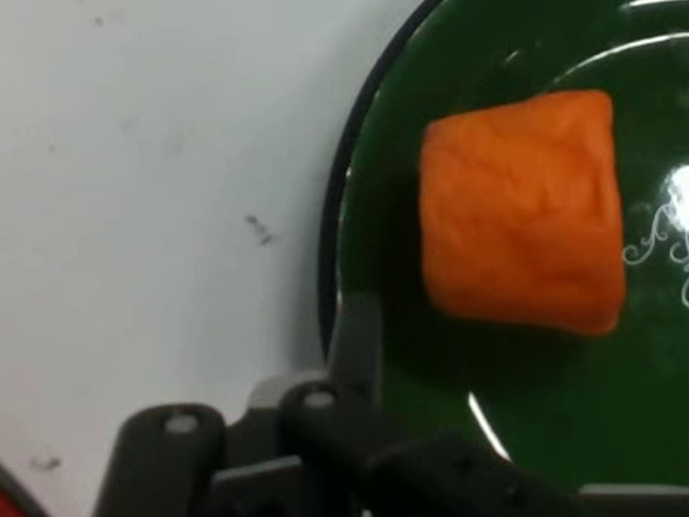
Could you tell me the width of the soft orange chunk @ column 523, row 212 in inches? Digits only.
2

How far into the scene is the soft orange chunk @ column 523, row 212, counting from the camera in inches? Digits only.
9

